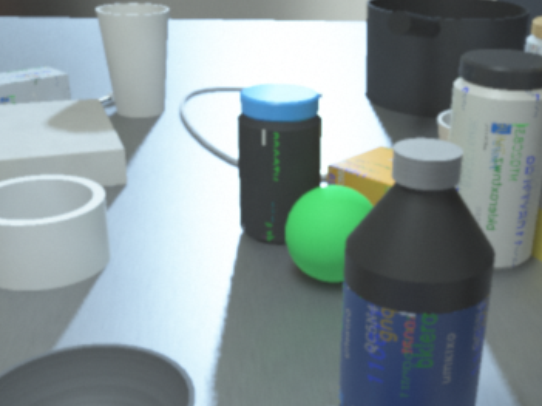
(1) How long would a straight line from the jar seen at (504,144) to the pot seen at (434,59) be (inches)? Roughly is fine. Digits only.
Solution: 16
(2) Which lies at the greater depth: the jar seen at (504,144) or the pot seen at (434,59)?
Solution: pot
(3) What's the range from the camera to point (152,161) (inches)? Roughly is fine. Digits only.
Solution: 31
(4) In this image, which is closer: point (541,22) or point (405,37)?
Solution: point (541,22)
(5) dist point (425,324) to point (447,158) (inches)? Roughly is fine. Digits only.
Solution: 3
